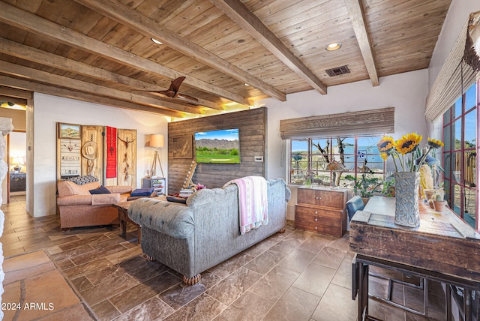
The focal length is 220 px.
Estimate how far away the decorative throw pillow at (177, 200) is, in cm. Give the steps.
Edge pixels: (166, 198), (186, 201)
Physical size ≈ 25.2 cm
Size in pixels = sqrt((186 - 166)^2 + (201 - 198)^2) = 20 px
Depth = focal length * physical size / size in pixels = 220 * 25.2 / 20 = 277.2 cm
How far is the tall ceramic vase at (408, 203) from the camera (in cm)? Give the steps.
Edge pixels: (407, 171), (407, 227)
Physical size ≈ 35.4 cm
Size in pixels = 227 - 171 = 56 px
Depth = focal length * physical size / size in pixels = 220 * 35.4 / 56 = 139.1 cm
